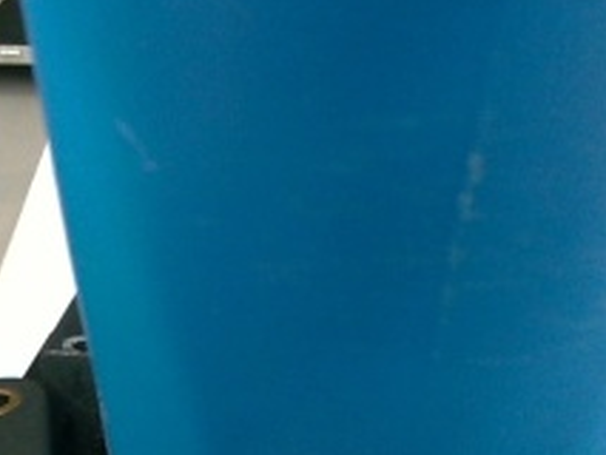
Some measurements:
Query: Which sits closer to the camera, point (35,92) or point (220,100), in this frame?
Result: point (220,100)
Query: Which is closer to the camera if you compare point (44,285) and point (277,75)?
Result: point (277,75)
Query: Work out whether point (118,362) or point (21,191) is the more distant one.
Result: point (21,191)
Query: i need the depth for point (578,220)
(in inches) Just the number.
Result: 1.7
